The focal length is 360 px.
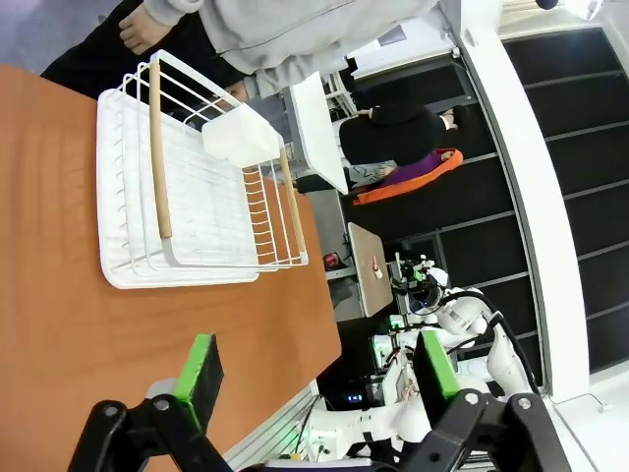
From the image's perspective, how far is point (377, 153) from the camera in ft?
7.975

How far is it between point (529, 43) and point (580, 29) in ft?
3.372

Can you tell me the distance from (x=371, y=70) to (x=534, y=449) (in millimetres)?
5316

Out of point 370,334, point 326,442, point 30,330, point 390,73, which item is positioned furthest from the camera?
point 390,73

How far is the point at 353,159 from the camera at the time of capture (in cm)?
258.3

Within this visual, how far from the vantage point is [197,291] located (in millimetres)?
596

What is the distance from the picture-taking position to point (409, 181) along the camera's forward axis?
121.72 inches

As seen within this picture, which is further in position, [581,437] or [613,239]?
[613,239]

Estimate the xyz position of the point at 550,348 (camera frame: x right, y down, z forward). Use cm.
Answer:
(316.9, 142.1, 388.2)

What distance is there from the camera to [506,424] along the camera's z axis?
0.316ft

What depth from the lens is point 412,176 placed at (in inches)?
121.27

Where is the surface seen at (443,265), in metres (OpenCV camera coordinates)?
(1.746, 0.307, 4.572)

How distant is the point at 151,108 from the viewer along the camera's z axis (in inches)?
14.89

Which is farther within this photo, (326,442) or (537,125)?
(537,125)

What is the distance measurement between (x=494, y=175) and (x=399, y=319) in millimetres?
2787

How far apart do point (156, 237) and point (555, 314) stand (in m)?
4.902

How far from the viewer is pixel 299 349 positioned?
0.920 meters
